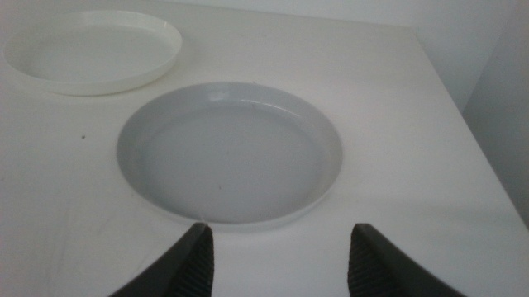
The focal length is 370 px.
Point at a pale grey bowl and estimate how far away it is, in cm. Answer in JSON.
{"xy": [229, 153], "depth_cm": 33.1}
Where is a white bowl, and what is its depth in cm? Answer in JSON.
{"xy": [92, 50], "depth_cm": 44.2}
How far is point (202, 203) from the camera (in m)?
0.287
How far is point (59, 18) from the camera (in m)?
0.468
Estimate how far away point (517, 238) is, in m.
0.288
